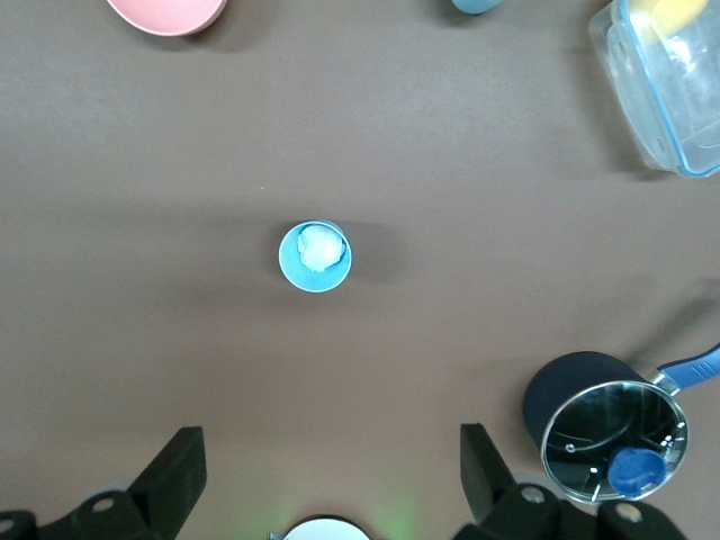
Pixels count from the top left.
Query: Break down the path from the hand to the bright cup at (311, 281) into its three gripper-frame parts. Answer in inches. A rough figure will do. Say it as you would aloud.
Result: two inches left, zero inches up, fourteen inches forward
